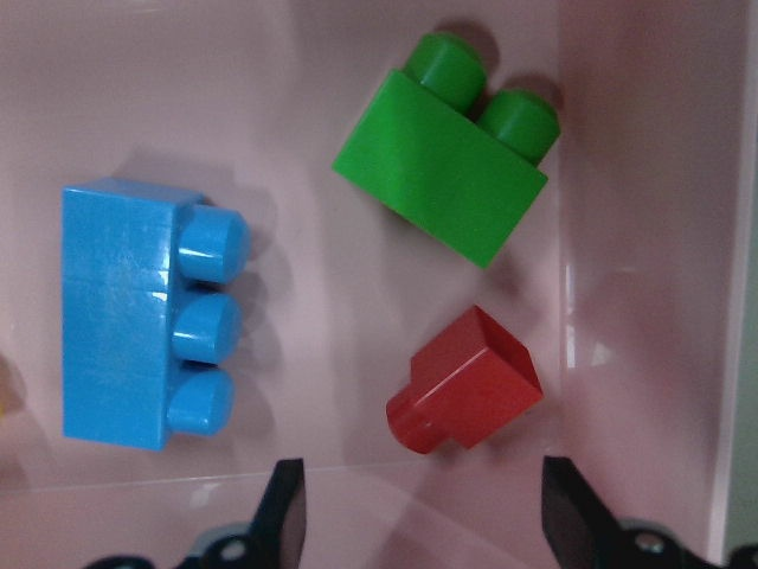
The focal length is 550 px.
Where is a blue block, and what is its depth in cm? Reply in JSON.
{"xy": [148, 332], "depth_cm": 19.4}
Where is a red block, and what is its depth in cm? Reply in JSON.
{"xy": [475, 379], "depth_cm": 19.7}
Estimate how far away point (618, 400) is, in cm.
18.7
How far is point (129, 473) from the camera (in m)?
0.247
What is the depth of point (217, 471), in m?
0.246
